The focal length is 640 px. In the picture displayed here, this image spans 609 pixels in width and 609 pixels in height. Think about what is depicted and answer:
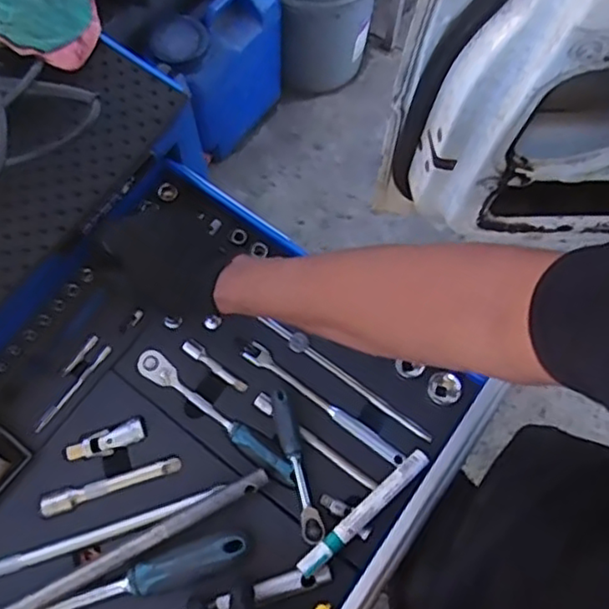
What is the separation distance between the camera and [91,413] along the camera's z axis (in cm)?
59.4

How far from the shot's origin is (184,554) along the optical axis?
0.548 m

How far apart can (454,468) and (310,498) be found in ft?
0.414

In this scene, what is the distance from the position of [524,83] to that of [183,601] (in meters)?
0.494

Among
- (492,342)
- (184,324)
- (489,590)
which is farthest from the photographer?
(184,324)

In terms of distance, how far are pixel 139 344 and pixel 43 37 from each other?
301 millimetres

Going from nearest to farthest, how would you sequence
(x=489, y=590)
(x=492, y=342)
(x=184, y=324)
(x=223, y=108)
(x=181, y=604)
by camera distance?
(x=492, y=342) → (x=489, y=590) → (x=181, y=604) → (x=184, y=324) → (x=223, y=108)

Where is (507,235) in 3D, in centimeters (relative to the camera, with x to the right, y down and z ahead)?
(23.3, -8.0, 74.4)

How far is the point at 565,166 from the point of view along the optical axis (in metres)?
0.608

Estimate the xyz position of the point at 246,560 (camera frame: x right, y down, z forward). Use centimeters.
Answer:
(-4.9, 21.5, 56.1)

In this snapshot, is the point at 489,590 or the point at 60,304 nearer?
the point at 489,590

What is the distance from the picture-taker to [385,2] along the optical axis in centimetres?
155.7

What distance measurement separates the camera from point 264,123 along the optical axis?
5.346ft

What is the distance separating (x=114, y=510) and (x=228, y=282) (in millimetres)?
224

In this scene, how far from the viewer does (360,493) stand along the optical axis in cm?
58.0

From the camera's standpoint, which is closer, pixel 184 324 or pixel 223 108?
pixel 184 324

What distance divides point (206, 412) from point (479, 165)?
13.35 inches

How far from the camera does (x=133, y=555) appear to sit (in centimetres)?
54.6

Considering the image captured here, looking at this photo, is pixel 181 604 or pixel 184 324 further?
pixel 184 324

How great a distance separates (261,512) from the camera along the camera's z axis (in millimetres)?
570

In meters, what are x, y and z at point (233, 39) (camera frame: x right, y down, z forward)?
(-0.149, -0.556, 1.311)

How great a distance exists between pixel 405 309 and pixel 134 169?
305 mm

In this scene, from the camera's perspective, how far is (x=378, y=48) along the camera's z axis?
1684mm
